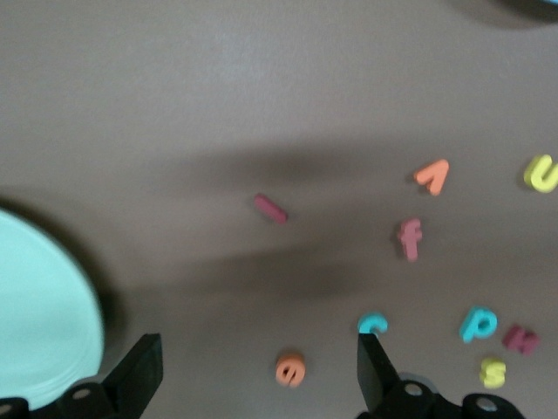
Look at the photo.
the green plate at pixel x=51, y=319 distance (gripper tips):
20 cm.
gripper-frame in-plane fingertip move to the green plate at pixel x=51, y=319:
17 cm to the left, then 3 cm down.
